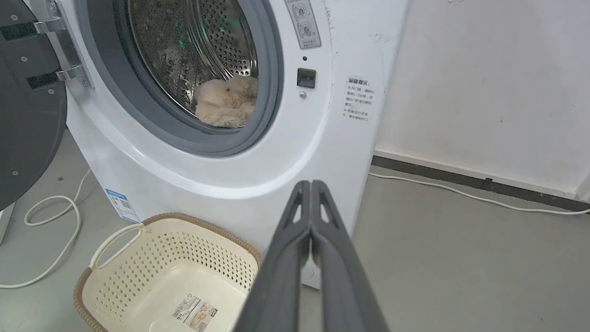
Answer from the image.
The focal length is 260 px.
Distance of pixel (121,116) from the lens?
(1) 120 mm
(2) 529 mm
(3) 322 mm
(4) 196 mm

2

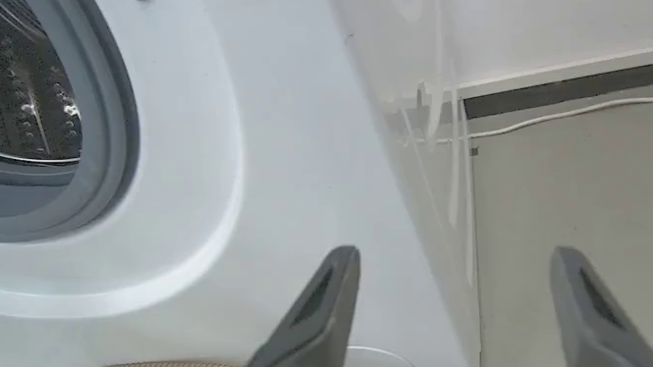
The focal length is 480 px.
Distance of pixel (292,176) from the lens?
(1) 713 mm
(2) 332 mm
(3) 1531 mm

2

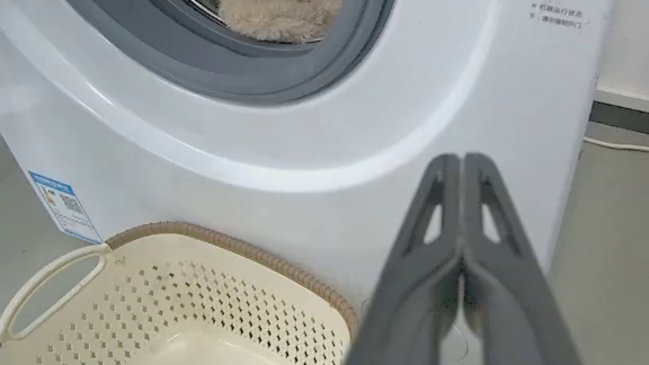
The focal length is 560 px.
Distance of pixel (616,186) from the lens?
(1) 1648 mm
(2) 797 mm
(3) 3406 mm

2

